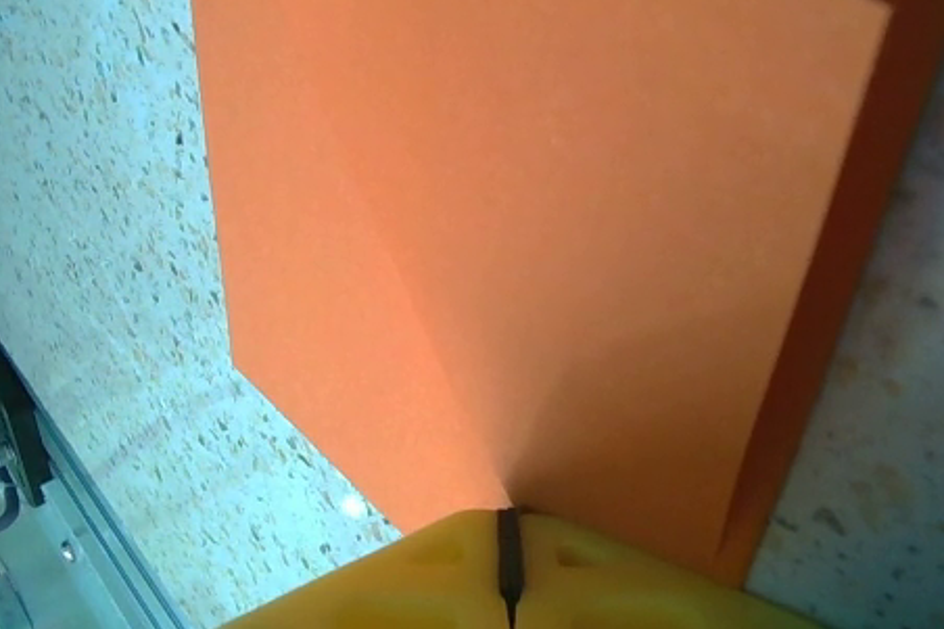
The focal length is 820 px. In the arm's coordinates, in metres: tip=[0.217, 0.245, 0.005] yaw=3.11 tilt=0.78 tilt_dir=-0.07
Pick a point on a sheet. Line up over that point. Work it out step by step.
Sheet: at (502, 161)
Where the gripper would land: (521, 553)
Error right in the image ≈ 0.000 m
Error up in the image ≈ 0.047 m
Image right, in the arm's axes = (cos(yaw), sin(yaw)) = (cos(3.11), sin(3.11)) = (-1.000, 0.032)
Image up, in the arm's axes = (-sin(yaw), cos(yaw)) = (-0.032, -1.000)
Move = error right · image right + error up · image up = 0.000 · (-1.000, 0.032) + 0.047 · (-0.032, -1.000) = (-0.002, -0.047) m
New position = tip + move = (0.217, 0.245) + (-0.002, -0.047) = (0.215, 0.198) m
Distance to move = √((-0.002)² + (-0.047)²) = 0.047 m
Lined up before the move (within 0.02 m)? 0.047 ≥ 0.02, so no
